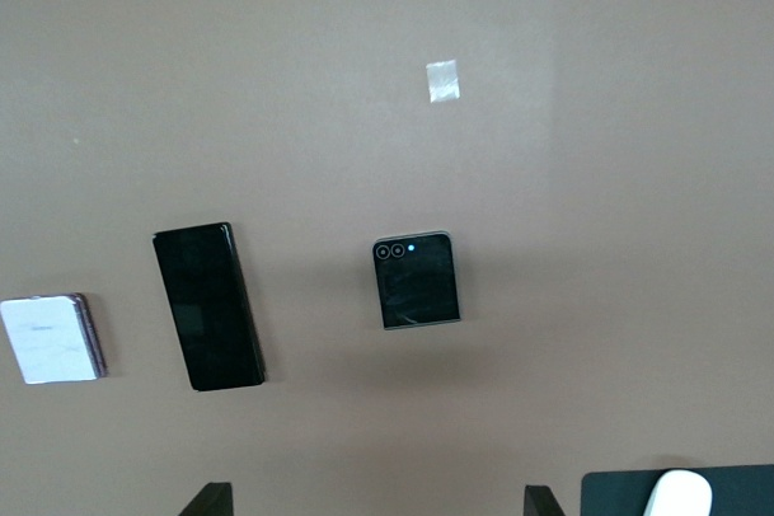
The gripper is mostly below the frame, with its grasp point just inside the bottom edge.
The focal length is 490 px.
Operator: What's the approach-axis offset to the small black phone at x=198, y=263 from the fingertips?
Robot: 29.5 cm.
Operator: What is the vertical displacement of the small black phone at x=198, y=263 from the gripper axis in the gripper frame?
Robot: 8.0 cm up.
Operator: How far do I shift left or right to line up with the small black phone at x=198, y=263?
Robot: 18.5 cm to the left.
